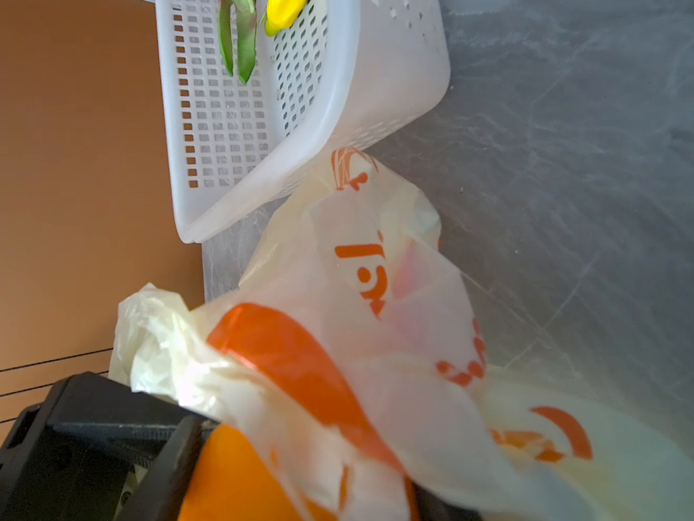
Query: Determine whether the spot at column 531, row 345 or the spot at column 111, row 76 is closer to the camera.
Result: The spot at column 531, row 345.
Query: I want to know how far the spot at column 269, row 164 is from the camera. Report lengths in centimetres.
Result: Roughly 14.6 centimetres.
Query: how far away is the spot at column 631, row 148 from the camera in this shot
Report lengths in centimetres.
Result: Roughly 14.4 centimetres.
